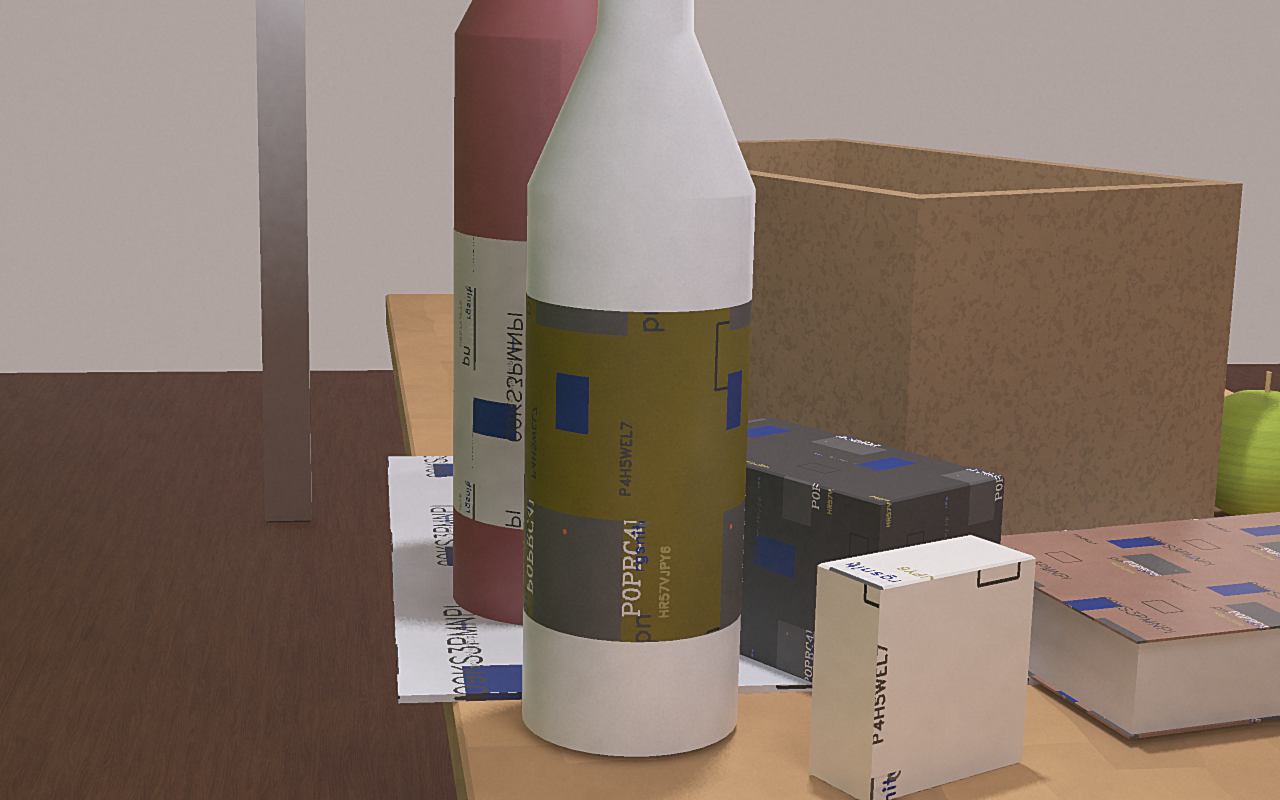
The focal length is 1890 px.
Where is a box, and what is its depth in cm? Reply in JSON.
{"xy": [920, 666], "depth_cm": 60.4}
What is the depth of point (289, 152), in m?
3.631
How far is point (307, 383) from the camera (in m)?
3.727
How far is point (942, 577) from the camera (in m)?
0.603
